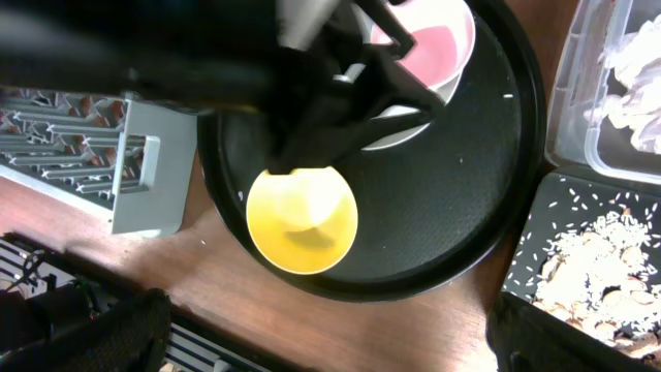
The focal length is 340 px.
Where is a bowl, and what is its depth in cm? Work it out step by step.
Pixel: (302, 219)
Endpoints: (248, 225), (358, 218)
Apparent size = √((358 - 248)² + (225 - 218)²) = 110 px
Actual size ≈ 11.4 cm
Depth = focal length · actual size / apparent size = 340 · 11.4 / 110 = 35.2 cm
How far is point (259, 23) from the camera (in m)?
0.12
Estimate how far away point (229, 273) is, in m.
0.43
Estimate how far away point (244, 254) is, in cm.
42.3
